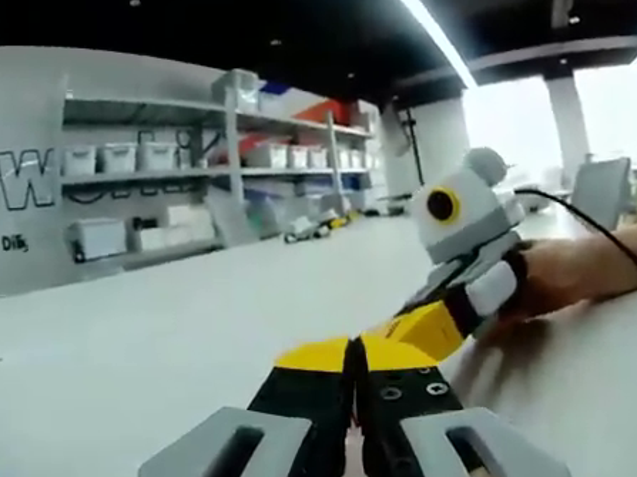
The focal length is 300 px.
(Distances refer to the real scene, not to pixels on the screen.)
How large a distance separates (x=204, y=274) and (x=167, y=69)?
8.876ft

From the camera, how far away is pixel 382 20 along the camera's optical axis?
2.730 metres

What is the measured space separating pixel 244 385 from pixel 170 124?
2777 mm

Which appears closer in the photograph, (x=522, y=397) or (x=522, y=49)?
(x=522, y=397)

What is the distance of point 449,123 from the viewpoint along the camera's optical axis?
14.932ft

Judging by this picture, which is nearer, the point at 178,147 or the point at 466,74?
the point at 178,147

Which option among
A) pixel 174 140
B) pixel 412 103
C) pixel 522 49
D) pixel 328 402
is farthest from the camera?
pixel 412 103

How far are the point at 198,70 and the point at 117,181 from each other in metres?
1.603

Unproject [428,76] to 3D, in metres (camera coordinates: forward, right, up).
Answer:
(4.278, 1.794, 2.699)

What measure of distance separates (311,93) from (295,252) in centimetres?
368.4

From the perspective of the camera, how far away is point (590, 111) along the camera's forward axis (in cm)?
309.0

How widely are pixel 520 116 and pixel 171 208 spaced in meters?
5.106

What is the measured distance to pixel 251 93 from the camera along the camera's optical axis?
2.578 m

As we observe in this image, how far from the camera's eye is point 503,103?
3985 mm

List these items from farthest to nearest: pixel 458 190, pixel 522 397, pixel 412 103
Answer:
1. pixel 412 103
2. pixel 458 190
3. pixel 522 397

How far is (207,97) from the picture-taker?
276.8 cm

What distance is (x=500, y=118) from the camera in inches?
160.44

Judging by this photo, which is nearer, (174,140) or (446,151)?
(174,140)

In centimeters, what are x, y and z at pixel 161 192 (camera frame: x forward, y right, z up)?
(242.8, -141.3, 36.7)

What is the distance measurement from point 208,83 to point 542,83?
506.9cm

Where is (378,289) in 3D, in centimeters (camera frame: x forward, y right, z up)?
(42.9, 8.5, -7.5)

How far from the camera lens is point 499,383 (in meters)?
0.163

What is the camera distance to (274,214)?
285.8 cm
